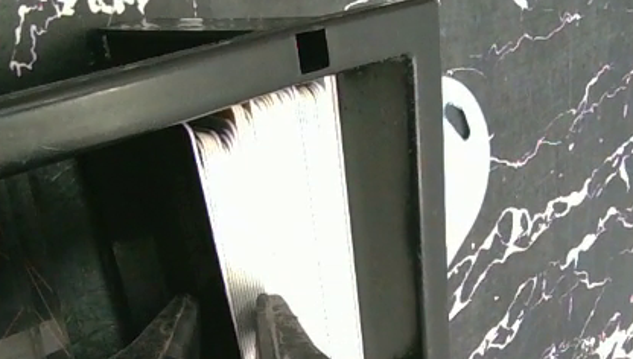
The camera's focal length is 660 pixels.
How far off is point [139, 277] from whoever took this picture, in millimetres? 168 mm
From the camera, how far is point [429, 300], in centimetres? 15.8 cm
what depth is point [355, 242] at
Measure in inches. 6.3 in
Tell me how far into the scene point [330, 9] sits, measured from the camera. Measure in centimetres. 22.2 cm
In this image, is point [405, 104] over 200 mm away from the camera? nope
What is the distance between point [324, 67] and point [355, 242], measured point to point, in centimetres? 5.1 cm
